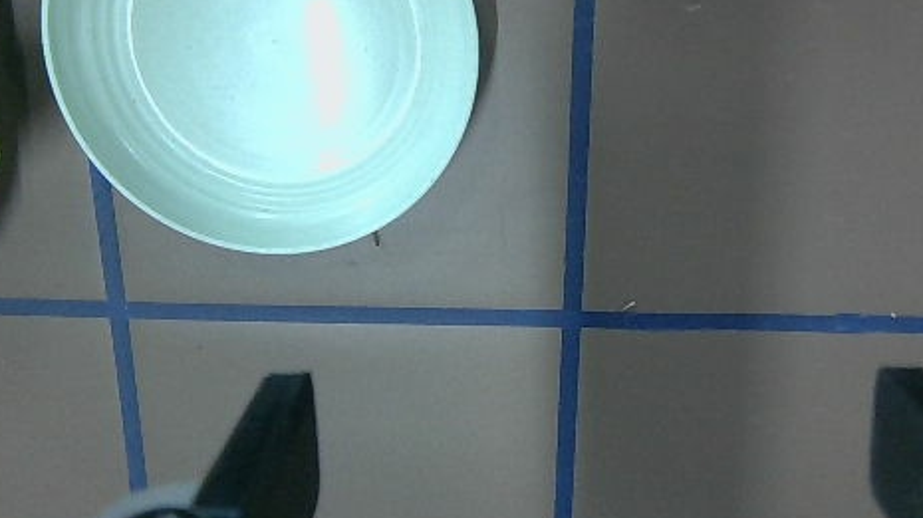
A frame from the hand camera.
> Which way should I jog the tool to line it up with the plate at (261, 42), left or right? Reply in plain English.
Horizontally, the plate is offset from the gripper to the left.
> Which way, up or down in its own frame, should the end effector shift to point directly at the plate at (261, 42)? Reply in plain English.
In the gripper frame, the vertical direction toward the plate at (261, 42) is up.
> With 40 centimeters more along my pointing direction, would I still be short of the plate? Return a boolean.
false
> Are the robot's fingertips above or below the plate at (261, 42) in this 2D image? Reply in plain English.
In the 2D image, the robot's fingertips are below the plate at (261, 42).
